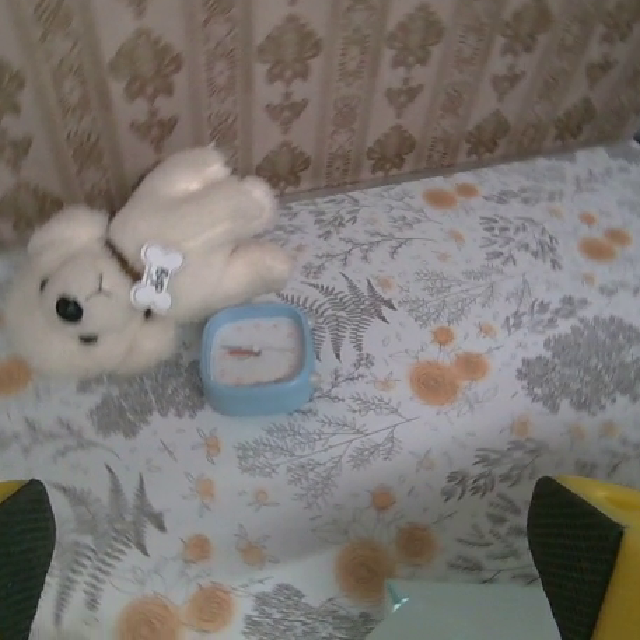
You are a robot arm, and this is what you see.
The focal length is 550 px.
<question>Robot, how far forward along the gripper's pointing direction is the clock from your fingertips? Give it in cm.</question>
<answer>31.8</answer>
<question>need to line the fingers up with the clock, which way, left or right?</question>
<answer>left</answer>
